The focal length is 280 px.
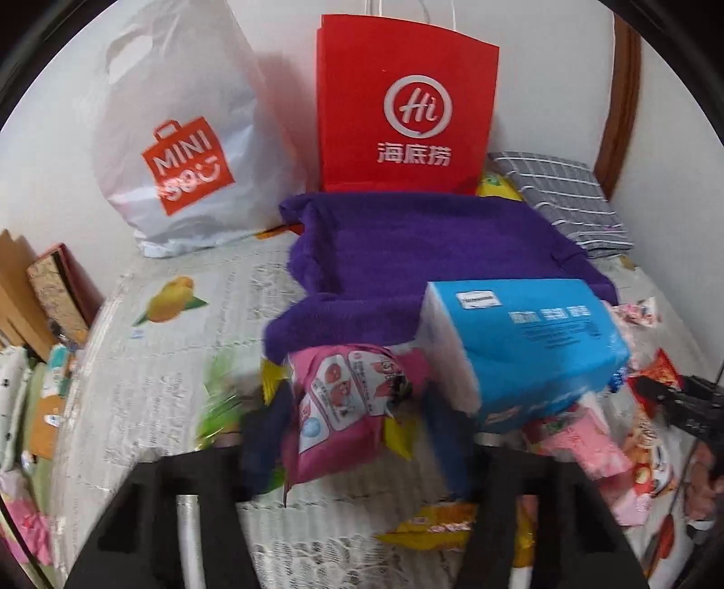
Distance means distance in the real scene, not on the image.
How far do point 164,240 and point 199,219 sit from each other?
0.205ft

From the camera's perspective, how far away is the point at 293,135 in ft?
1.121

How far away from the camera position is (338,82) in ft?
0.734

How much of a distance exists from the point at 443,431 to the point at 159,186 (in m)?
0.337

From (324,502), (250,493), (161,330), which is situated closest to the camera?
(250,493)

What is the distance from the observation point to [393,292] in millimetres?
240

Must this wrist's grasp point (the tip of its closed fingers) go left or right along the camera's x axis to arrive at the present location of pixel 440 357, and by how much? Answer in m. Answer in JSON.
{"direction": "right", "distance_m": 0.051}

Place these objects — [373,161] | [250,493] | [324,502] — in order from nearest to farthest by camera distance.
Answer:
[250,493] → [324,502] → [373,161]

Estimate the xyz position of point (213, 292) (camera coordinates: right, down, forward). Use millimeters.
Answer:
(-136, -20, 240)

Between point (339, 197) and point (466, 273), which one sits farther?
point (339, 197)

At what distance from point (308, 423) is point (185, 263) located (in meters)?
0.277

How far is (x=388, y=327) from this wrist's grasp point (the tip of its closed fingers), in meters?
0.071

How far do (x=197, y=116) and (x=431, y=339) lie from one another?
0.951 ft

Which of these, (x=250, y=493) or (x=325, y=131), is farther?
(x=325, y=131)

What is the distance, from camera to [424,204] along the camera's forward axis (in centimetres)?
34.0

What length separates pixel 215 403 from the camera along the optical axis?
162 mm

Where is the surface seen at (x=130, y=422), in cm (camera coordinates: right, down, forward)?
(-16.6, 8.0, 14.2)

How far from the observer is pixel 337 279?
0.805 ft

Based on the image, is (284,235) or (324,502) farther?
(284,235)

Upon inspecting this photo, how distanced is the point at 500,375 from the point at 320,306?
114 mm

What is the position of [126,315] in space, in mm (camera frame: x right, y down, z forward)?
(-240, 1, 218)

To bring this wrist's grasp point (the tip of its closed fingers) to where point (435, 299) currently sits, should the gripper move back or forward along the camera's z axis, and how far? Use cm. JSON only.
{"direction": "forward", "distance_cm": 3.1}

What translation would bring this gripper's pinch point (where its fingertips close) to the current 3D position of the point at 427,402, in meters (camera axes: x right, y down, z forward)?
(0.027, -0.001, -0.031)

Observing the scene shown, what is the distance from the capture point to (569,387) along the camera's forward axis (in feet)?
0.423

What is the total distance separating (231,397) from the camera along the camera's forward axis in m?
0.166

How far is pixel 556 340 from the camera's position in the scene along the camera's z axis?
0.429ft

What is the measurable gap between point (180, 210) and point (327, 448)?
0.952ft
